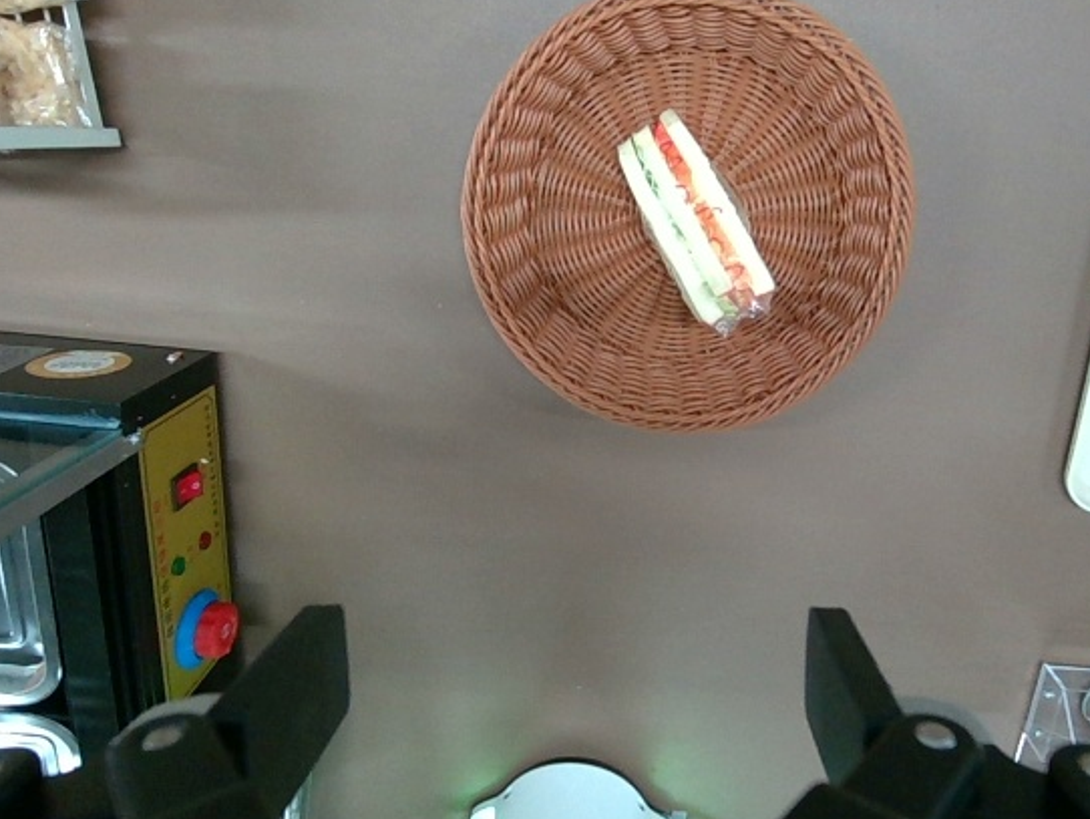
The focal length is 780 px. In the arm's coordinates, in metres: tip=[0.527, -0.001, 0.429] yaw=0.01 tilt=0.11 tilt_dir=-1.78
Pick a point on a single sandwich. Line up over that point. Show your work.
Single sandwich: pixel (694, 224)
Where the gripper would land: (633, 284)
Gap right in the picture ≈ 0.039 m
Gap up in the picture ≈ 0.050 m
Picture right, in the arm's axes = (cos(yaw), sin(yaw)) = (cos(0.01), sin(0.01)) = (1.000, 0.010)
Picture up, in the arm's axes = (-sin(yaw), cos(yaw)) = (-0.010, 1.000)
Move = gap right × picture right + gap up × picture up = 0.039 × (1.000, 0.010) + 0.050 × (-0.010, 1.000) = (0.038, 0.050) m
Target = tip + move = (0.527, -0.001) + (0.038, 0.050) = (0.565, 0.049) m
Distance to move = √(0.038² + 0.050²) = 0.063 m
Lined up already (within 0.02 m)? 0.063 ≥ 0.02, so no
